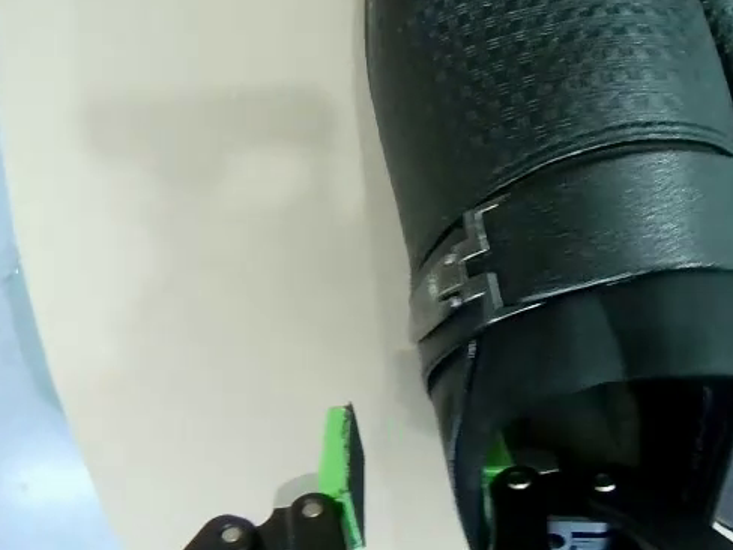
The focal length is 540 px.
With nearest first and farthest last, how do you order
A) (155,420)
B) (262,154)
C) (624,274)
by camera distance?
(624,274), (262,154), (155,420)

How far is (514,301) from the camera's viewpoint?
0.10 meters

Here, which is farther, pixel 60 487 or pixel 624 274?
pixel 60 487

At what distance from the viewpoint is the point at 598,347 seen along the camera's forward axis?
0.313 feet

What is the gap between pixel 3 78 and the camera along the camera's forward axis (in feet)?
0.47

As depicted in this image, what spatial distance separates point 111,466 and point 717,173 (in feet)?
0.72

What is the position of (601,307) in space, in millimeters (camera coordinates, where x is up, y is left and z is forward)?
(-6, -44, 96)

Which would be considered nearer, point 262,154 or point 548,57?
point 548,57

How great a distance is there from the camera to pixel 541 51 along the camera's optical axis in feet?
0.35

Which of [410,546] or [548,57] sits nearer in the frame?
[548,57]

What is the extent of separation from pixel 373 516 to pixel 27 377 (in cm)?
118.7

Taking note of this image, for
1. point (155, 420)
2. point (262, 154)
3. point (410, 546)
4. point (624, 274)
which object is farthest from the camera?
point (410, 546)

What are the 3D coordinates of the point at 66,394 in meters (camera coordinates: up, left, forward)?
(-0.045, 0.111, 0.178)

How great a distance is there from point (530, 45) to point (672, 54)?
0.109 ft

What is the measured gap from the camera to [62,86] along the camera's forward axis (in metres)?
0.15

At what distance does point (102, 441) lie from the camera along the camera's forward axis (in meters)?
0.18

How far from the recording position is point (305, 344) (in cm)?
18.5

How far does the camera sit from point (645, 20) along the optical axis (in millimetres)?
103

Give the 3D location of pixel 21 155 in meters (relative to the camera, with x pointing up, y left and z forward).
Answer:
(0.039, 0.114, 0.152)

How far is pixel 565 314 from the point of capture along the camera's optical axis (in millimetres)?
98

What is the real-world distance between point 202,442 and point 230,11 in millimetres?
150

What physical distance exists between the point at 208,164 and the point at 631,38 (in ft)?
0.41

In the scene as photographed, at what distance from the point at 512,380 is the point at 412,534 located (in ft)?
0.49
